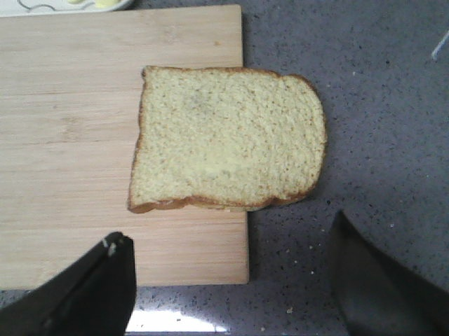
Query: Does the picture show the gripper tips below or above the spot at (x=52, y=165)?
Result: In the picture, the gripper tips are below the spot at (x=52, y=165).
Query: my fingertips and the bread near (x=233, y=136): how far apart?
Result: It measures 14.8 centimeters.
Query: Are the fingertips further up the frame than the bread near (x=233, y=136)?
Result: No.
